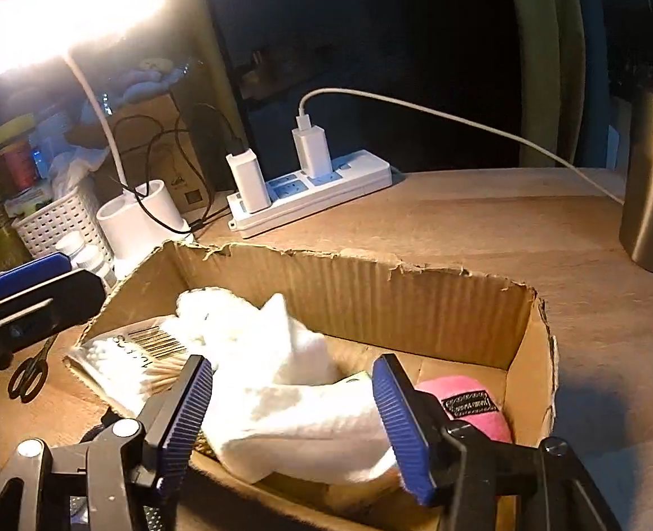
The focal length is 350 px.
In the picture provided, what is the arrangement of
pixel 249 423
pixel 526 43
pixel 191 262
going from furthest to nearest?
1. pixel 526 43
2. pixel 191 262
3. pixel 249 423

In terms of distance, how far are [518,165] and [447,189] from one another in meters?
0.569

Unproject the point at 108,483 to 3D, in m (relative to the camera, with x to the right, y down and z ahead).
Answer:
(-0.043, 0.045, 0.050)

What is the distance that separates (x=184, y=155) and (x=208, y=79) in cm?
13.0

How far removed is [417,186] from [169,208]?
0.288 metres

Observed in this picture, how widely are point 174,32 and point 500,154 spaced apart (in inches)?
29.88

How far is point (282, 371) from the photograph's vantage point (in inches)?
6.52

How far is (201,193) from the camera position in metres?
0.442

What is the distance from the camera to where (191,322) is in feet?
0.700

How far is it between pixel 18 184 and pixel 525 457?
0.474 meters

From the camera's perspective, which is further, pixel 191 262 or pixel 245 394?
pixel 191 262

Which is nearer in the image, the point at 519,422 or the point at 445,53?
the point at 519,422

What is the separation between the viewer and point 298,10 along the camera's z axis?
0.534 meters

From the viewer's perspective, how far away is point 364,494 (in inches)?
5.77

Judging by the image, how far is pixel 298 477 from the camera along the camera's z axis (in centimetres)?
12.6

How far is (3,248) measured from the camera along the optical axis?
0.289m

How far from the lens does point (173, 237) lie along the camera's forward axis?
37.6 cm

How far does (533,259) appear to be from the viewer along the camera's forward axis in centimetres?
26.0

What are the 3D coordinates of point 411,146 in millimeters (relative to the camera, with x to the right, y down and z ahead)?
(197, -268, 745)

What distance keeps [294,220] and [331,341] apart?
0.177 meters

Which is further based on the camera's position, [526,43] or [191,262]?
[526,43]

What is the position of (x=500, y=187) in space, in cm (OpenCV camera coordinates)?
(20.1, -8.8, 35.6)

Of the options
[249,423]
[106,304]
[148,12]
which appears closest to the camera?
[249,423]
